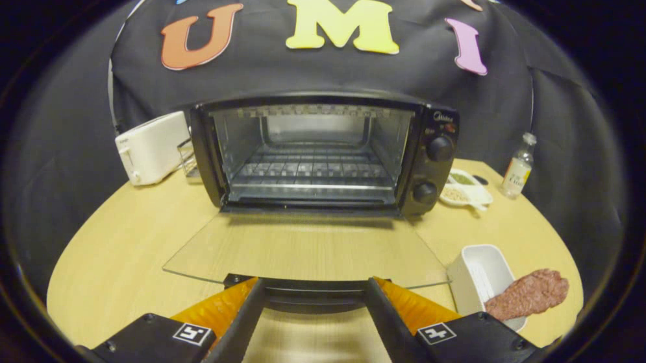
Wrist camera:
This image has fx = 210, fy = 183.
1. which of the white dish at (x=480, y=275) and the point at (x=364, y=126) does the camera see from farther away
the point at (x=364, y=126)
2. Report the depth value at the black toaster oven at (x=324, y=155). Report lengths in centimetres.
about 42.6 cm
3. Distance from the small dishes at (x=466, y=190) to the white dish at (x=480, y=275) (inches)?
about 9.9 in
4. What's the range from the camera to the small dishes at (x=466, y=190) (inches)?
about 15.0 in
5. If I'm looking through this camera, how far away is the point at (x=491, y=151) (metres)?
about 0.676 m
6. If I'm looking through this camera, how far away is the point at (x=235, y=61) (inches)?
about 19.9 in
